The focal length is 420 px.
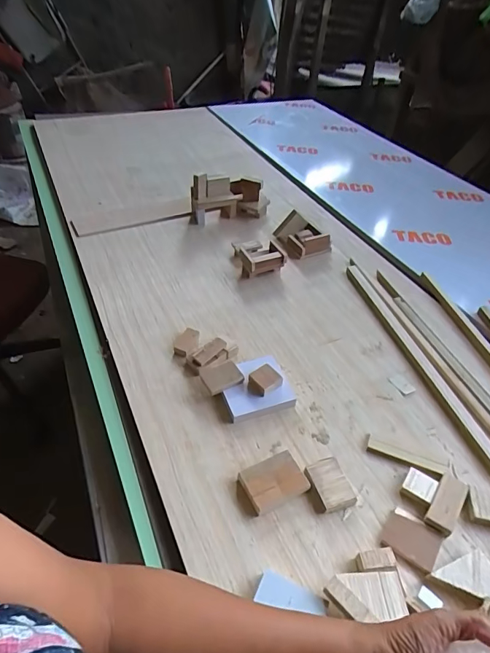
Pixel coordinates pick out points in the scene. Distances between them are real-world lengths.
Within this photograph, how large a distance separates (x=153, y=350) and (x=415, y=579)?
20.19 inches

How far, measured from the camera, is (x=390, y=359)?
77.9cm

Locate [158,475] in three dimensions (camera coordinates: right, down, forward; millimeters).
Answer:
(-120, 207, 579)

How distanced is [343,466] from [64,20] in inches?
86.62

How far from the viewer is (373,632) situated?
32.4 centimetres

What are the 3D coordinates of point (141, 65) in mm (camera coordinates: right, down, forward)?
(-600, -1520, 2430)

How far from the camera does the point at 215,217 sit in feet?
3.725

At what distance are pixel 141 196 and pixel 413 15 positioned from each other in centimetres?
159.4

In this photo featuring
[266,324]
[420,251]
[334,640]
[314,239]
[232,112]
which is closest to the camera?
[334,640]

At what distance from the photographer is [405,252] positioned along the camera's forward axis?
1.141 meters

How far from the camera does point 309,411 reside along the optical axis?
0.684 metres

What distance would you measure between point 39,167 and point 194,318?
757mm

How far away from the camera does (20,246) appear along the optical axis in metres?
1.973

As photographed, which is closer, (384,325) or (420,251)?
(384,325)

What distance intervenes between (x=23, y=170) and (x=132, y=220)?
1.438 m

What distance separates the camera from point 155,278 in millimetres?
913

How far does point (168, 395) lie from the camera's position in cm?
68.9

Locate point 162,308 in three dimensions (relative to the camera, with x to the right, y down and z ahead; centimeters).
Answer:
(-16.3, -3.5, 82.4)

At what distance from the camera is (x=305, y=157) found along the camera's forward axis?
1613mm

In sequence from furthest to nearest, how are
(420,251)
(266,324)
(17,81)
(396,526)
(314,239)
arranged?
(17,81)
(420,251)
(314,239)
(266,324)
(396,526)

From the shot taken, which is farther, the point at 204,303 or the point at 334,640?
the point at 204,303

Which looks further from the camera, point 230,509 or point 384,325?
point 384,325

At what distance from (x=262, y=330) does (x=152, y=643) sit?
0.563 metres
